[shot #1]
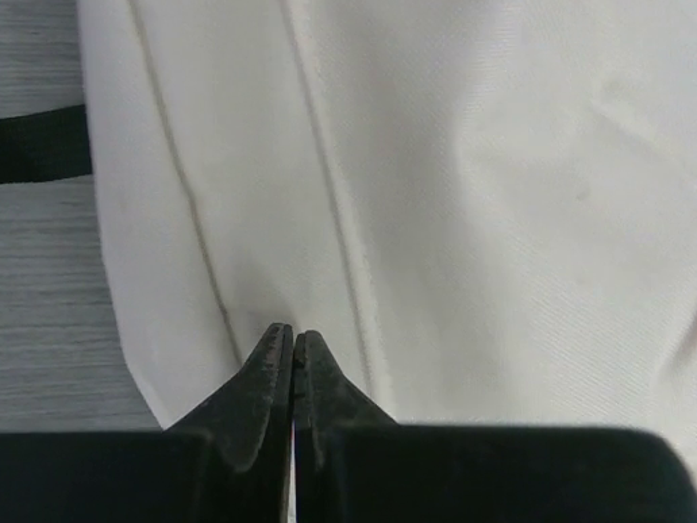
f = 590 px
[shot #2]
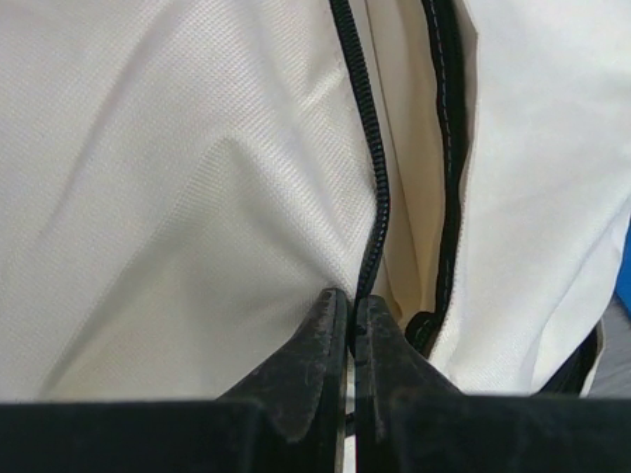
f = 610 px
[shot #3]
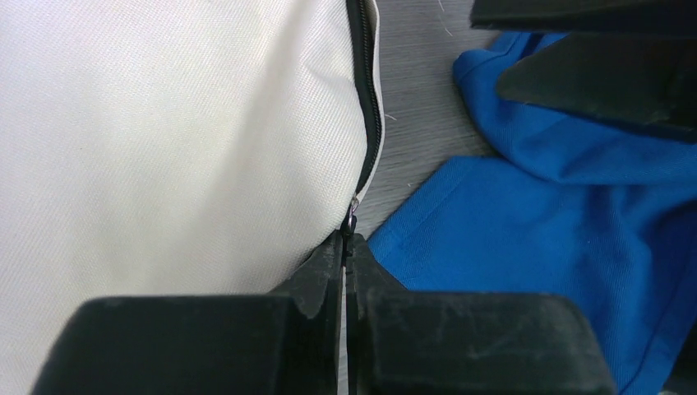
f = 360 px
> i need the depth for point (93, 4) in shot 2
0.218m
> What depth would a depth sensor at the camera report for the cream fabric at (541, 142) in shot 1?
0.204m
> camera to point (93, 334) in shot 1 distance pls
0.231m
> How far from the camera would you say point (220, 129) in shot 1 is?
0.178m
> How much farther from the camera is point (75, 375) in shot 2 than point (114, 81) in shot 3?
0.052m
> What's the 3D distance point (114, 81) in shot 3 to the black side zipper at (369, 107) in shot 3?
0.128m
